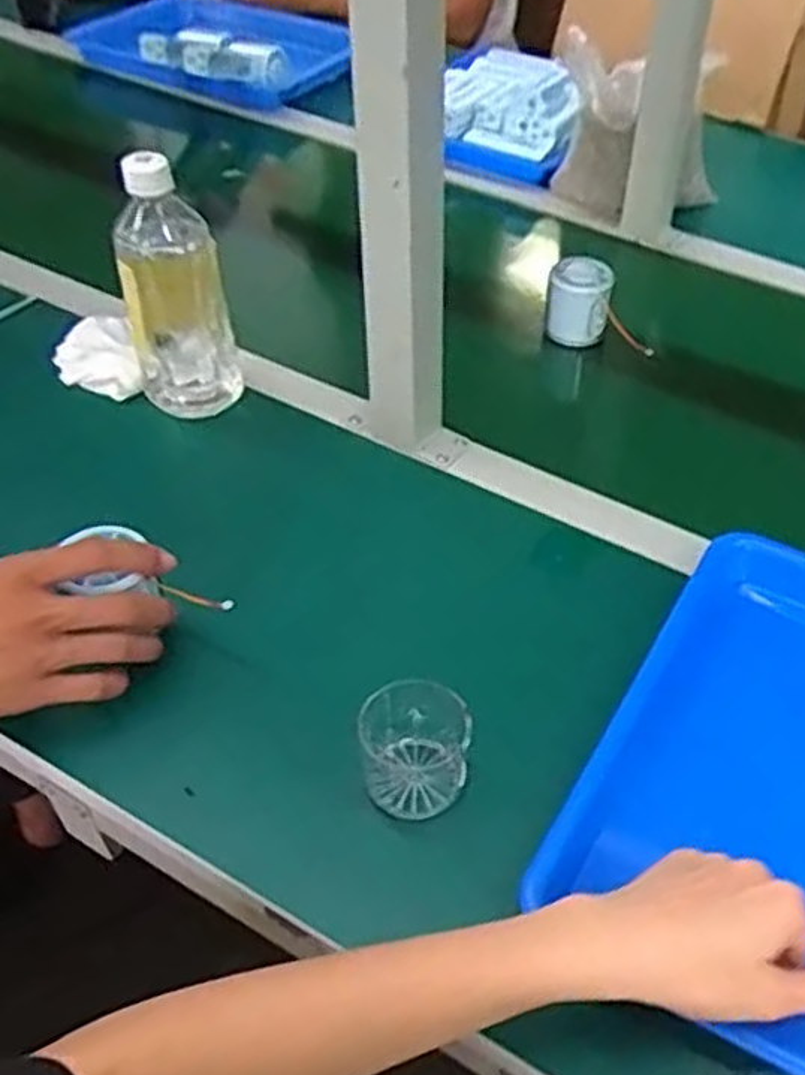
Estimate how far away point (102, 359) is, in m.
0.756
